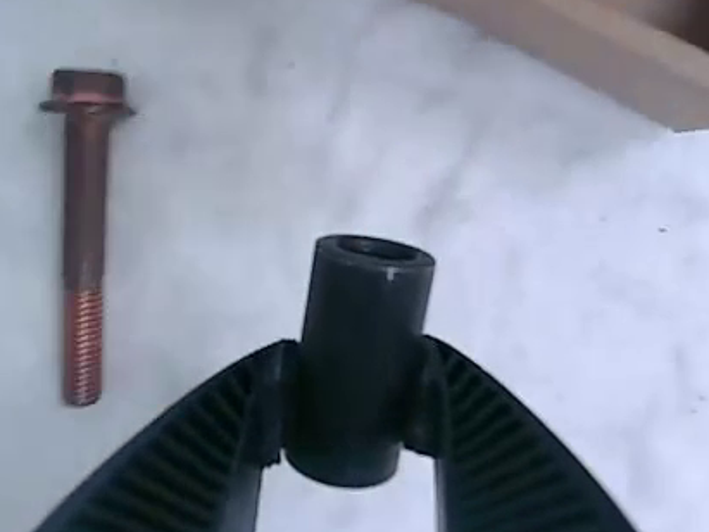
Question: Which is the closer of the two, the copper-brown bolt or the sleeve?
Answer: The sleeve.

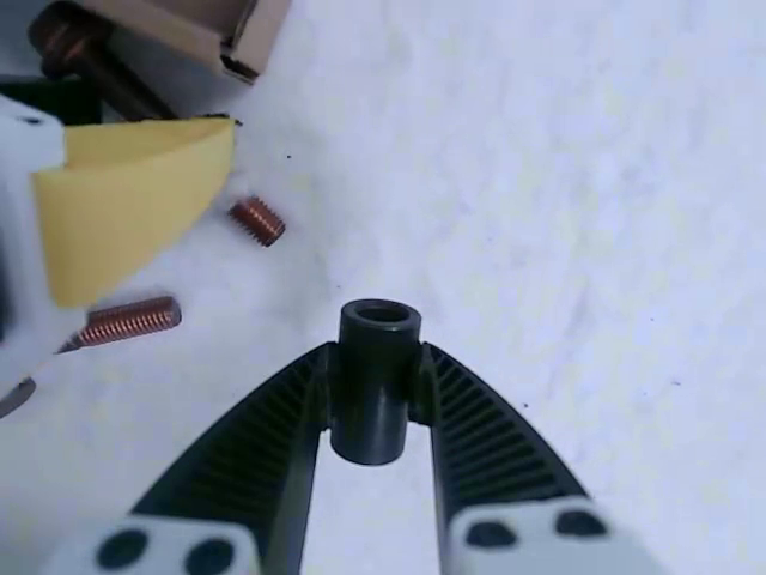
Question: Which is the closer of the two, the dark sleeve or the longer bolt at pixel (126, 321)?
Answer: The dark sleeve.

